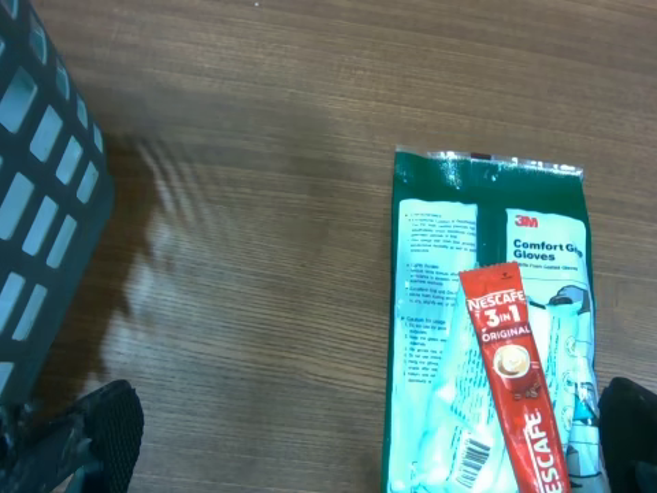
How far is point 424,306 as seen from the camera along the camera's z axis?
0.27 m

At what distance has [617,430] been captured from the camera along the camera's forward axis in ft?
0.26

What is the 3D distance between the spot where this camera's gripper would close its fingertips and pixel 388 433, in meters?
0.17

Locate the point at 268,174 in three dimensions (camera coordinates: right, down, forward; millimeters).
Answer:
(-40, -49, 309)

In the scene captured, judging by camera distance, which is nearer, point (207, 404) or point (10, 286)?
point (10, 286)

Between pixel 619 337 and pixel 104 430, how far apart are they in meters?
0.30

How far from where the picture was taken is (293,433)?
254 mm

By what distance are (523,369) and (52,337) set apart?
10.01 inches

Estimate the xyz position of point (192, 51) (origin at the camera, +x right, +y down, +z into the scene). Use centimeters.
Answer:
(-10.0, -14.5, 34.2)

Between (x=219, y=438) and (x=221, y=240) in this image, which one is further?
(x=221, y=240)

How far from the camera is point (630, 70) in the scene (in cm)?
34.6

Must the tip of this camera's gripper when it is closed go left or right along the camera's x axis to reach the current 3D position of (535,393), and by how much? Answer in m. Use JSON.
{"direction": "right", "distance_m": 0.094}

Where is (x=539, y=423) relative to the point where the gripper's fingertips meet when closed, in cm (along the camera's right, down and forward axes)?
(9.4, 5.2, 11.1)

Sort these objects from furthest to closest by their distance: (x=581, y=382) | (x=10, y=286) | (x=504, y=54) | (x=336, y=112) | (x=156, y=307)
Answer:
1. (x=504, y=54)
2. (x=336, y=112)
3. (x=156, y=307)
4. (x=581, y=382)
5. (x=10, y=286)

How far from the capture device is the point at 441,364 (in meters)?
0.24

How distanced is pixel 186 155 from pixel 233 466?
0.20 m

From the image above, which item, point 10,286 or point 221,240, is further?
point 221,240

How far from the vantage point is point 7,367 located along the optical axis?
219mm

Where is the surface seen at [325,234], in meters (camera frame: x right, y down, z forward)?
(-0.001, -0.008, 0.295)

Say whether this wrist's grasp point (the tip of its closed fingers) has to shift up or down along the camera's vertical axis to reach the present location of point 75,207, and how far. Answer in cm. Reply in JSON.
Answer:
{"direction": "up", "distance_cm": 5.4}

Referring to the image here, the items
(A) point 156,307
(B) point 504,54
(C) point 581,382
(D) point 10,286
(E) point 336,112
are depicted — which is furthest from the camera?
(B) point 504,54

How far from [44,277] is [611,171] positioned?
36.8cm

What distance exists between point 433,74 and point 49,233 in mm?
274

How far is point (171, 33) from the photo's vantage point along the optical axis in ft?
1.14

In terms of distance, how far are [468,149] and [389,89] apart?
0.249ft

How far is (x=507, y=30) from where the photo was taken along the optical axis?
0.36 m

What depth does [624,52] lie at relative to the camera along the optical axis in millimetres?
352
